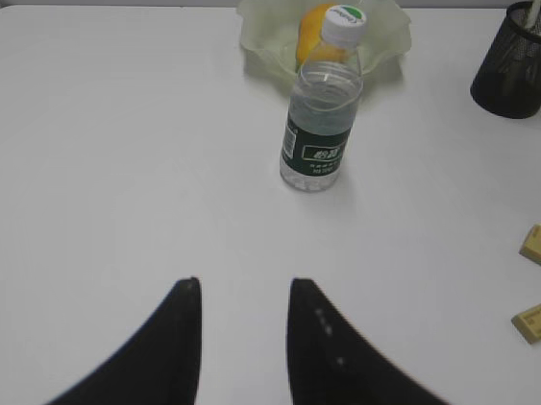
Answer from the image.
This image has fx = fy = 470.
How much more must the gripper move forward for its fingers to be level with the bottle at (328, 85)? Close to 10.8in.
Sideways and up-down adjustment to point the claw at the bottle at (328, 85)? Just 2.7in right and 0.6in up.
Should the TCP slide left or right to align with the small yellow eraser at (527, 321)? My answer: right.
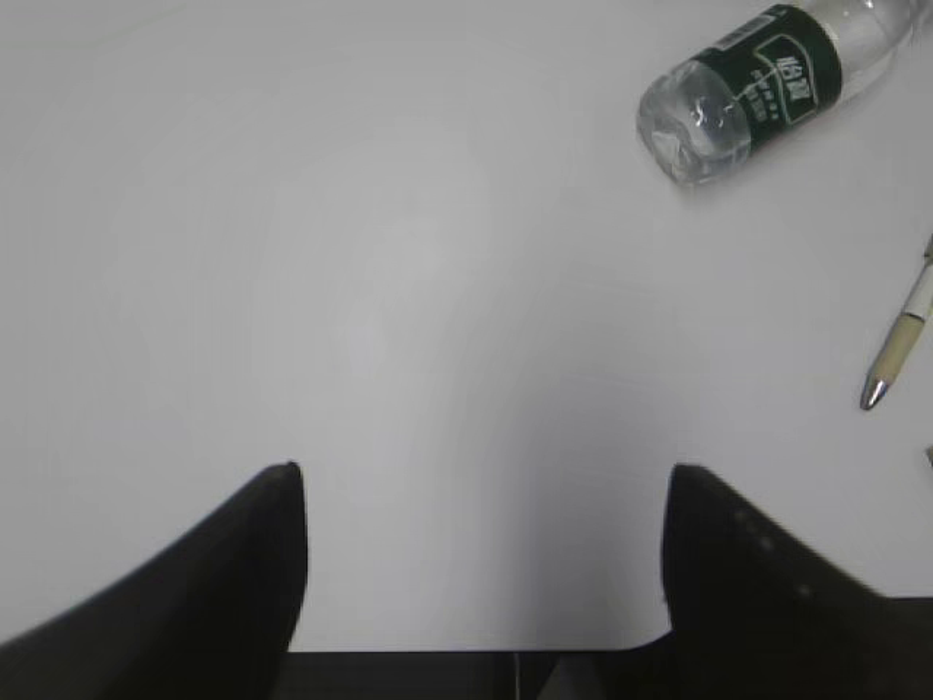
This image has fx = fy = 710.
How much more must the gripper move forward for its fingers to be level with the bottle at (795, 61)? Close to 9.8in.
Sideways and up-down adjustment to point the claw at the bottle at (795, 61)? Just 5.7in right and 2.7in up.
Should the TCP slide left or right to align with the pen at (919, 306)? My answer: right.
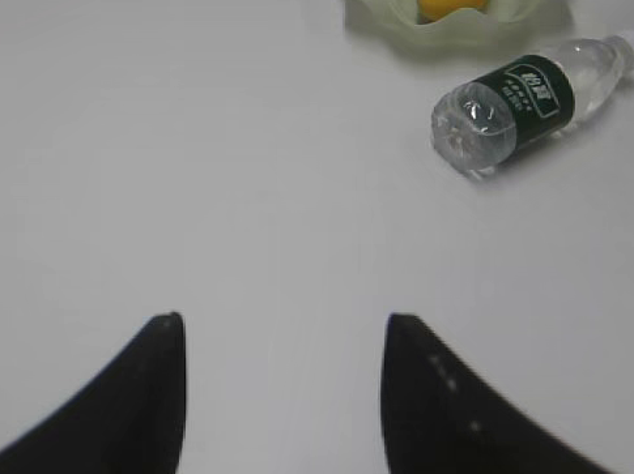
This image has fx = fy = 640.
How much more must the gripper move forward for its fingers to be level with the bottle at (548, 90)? Close to 12.6in.
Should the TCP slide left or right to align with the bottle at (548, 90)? My answer: right.
